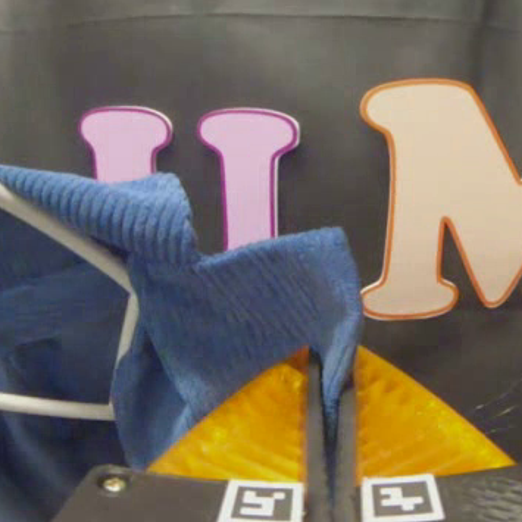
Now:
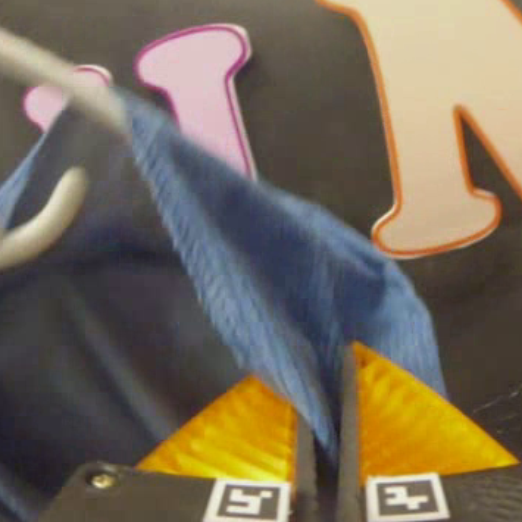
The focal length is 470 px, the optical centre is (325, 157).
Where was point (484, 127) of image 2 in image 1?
[460, 235]
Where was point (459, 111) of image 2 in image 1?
[445, 221]
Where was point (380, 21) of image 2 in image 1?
[403, 143]
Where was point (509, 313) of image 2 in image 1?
[444, 374]
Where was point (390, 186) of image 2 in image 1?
[381, 263]
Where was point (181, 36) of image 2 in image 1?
[244, 112]
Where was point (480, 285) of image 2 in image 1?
[430, 348]
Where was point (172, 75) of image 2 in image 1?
[228, 142]
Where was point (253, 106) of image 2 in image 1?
[289, 184]
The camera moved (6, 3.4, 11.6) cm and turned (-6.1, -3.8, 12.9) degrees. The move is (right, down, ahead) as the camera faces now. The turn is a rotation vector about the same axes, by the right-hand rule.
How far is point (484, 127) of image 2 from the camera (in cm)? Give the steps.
Match in image 1: (460, 235)
Lens distortion: too large to triangulate
Depth by eye ≈ 37.6 cm
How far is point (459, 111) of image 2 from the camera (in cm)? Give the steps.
Match in image 1: (445, 221)
Lens distortion: too large to triangulate
Depth by eye ≈ 37.6 cm
